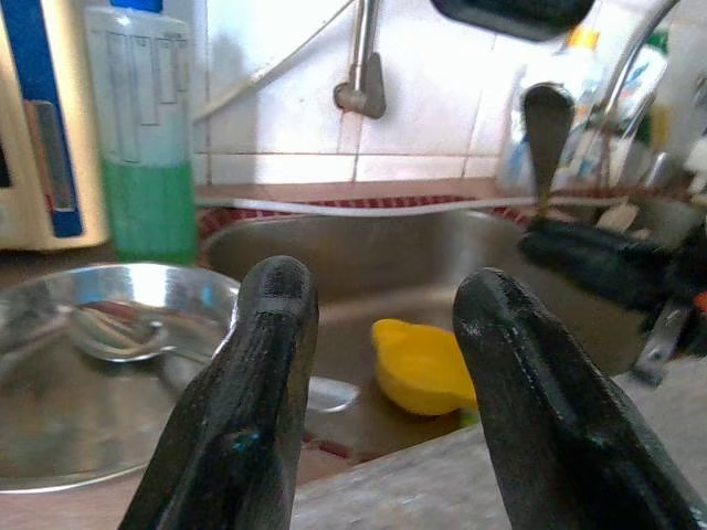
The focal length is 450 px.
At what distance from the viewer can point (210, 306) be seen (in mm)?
275

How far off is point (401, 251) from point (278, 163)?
0.617 ft

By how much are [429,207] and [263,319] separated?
1.656ft

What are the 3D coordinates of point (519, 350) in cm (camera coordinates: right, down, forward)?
(2.6, 1.4, 7.2)

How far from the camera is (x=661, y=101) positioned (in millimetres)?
733

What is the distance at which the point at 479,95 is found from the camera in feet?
2.091

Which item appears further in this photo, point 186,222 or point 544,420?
point 186,222

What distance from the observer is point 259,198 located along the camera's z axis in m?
0.498

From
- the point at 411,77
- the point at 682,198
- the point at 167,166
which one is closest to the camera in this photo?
the point at 167,166

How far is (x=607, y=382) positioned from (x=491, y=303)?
0.026 m

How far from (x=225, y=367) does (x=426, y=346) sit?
1.434ft

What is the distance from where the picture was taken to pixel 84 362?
0.235 meters

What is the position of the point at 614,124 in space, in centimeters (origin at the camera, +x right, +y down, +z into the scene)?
(42.1, -23.2, 72.1)

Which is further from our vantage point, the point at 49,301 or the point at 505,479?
the point at 49,301

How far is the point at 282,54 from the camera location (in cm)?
47.3

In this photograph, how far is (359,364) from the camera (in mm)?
506

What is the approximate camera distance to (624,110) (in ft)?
2.363

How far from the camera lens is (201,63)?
0.449 m

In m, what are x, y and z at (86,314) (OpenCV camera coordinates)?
(-0.155, 0.028, 0.252)

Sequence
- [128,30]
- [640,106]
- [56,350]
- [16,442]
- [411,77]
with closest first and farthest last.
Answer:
[16,442]
[56,350]
[128,30]
[411,77]
[640,106]

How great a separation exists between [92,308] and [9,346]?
0.043m

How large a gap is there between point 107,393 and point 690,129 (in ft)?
3.226

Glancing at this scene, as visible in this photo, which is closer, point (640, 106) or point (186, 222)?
point (186, 222)
